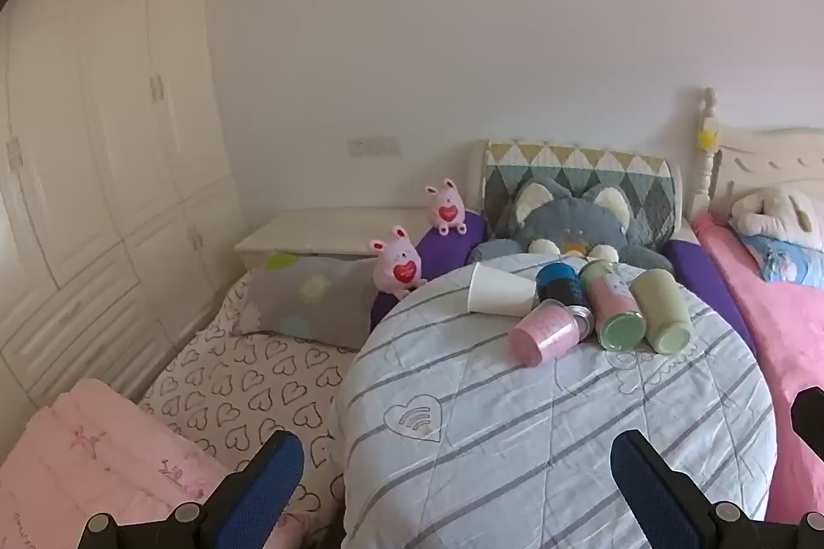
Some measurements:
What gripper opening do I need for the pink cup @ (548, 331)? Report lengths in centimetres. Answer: approximately 8.9 centimetres
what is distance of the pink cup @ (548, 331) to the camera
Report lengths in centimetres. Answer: approximately 42.2 centimetres
